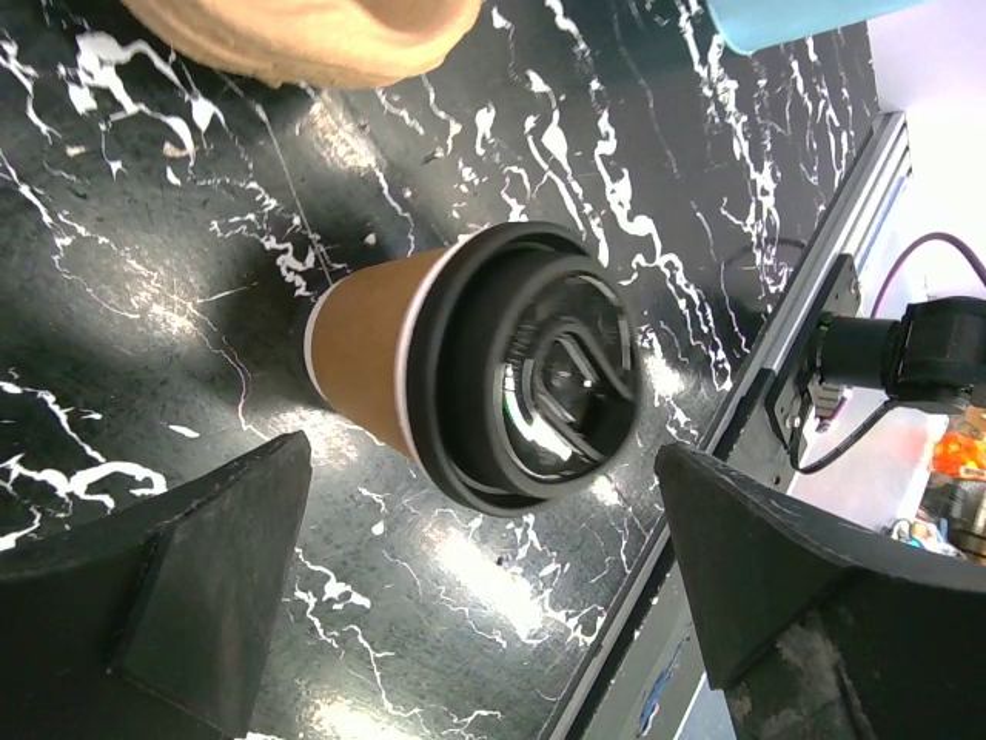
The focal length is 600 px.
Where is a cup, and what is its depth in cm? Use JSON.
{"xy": [484, 355], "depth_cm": 15.1}
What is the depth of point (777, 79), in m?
0.460
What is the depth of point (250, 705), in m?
0.114
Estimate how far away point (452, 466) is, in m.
0.165
